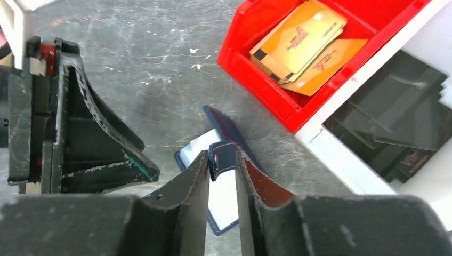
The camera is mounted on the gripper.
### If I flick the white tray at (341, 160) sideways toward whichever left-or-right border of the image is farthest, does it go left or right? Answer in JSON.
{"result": "left"}

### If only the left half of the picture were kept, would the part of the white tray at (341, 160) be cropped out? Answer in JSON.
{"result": "yes"}

